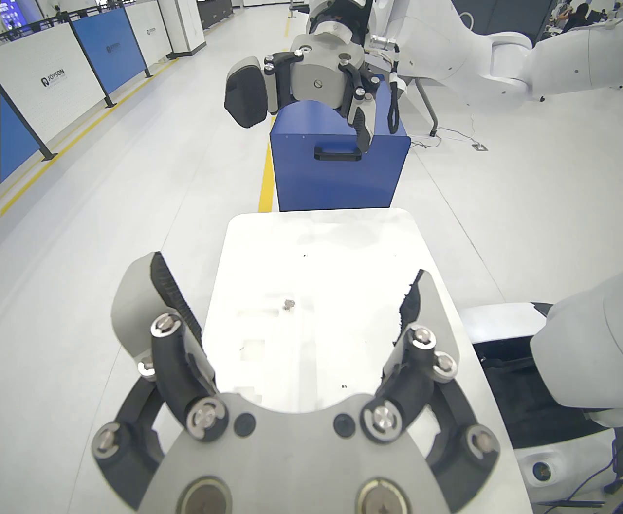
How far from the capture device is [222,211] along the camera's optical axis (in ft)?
5.566

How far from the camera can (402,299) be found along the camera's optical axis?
570mm

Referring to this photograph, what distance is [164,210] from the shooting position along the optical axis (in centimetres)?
173.0

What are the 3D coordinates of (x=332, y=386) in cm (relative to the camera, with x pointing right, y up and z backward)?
(6.8, -24.8, -45.6)

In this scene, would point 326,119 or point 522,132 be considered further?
point 522,132

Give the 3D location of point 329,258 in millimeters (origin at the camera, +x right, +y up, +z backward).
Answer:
(89, 8, -655)

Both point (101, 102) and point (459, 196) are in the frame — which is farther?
point (101, 102)

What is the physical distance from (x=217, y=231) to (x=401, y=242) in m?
1.244

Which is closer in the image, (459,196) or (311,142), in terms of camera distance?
(311,142)

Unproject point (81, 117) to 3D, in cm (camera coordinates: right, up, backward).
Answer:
(-286.2, 190.3, -282.8)

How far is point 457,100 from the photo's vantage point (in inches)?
113.91

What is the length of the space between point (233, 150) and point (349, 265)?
2.076 m

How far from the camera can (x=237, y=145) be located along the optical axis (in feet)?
7.458

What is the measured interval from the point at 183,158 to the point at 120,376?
190.9 centimetres

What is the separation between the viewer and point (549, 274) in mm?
1317

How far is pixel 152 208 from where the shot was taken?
1749 mm

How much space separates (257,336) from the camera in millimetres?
497

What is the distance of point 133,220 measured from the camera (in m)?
1.677

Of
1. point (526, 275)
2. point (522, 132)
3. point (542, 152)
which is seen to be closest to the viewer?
point (526, 275)

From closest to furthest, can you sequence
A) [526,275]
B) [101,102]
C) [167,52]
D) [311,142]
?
1. [311,142]
2. [526,275]
3. [101,102]
4. [167,52]

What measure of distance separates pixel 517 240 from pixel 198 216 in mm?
2201

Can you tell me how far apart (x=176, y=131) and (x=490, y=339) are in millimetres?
3192

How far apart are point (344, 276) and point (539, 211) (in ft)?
6.648
